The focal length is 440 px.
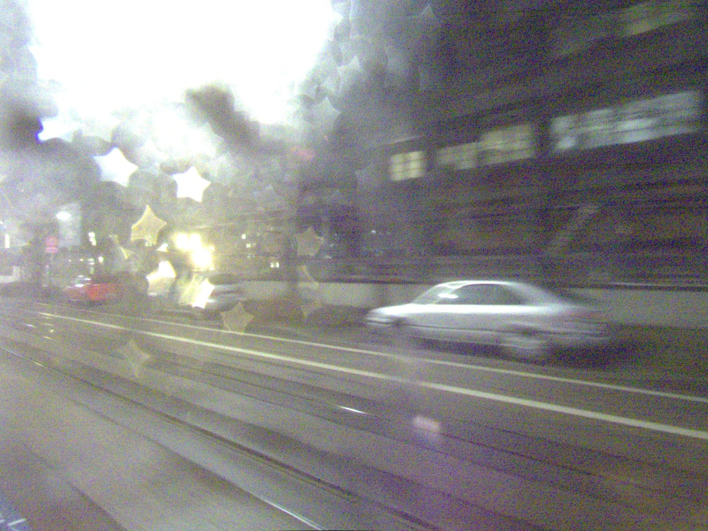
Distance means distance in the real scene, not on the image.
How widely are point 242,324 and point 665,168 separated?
17.3 m

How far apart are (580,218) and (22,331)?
824 inches

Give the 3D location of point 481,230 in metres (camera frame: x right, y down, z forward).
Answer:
(6.45, -1.72, 22.78)

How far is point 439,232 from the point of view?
2428 centimetres

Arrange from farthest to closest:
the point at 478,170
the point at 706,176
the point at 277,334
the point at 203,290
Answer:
the point at 478,170, the point at 706,176, the point at 203,290, the point at 277,334

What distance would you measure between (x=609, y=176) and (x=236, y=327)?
16.5m

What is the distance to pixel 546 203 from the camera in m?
20.7

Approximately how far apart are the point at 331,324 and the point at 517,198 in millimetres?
13669

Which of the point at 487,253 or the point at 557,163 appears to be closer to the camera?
the point at 557,163

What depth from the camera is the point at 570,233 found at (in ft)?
66.4

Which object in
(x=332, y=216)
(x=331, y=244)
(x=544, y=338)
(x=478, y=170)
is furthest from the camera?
(x=332, y=216)

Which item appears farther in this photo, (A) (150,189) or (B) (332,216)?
(B) (332,216)

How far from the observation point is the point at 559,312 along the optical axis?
24.4ft

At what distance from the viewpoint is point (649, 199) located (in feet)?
55.8

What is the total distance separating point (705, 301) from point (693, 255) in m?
9.14

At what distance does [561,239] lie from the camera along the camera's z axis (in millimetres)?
18073

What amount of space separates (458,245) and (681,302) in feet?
44.3

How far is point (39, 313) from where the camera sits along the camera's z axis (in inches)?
622

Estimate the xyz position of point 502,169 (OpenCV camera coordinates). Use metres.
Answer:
(6.83, -4.29, 20.76)

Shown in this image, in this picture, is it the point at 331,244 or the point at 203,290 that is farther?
the point at 331,244

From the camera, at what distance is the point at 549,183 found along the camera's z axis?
814 inches

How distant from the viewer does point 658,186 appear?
59.9 ft

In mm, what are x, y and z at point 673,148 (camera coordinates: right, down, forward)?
(12177, -4348, 17539)
